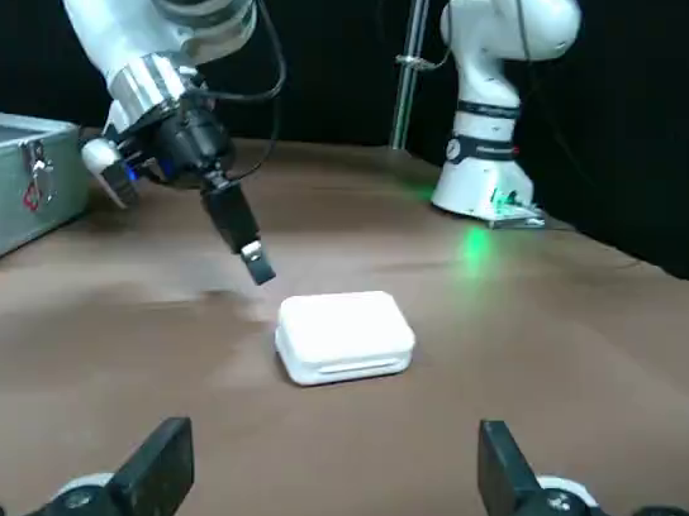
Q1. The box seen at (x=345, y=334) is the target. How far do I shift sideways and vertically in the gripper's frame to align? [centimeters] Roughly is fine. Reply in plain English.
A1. The gripper should go 1 cm to the left and 4 cm down.

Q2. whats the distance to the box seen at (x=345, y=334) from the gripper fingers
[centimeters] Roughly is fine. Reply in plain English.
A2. Around 25 cm to the box.

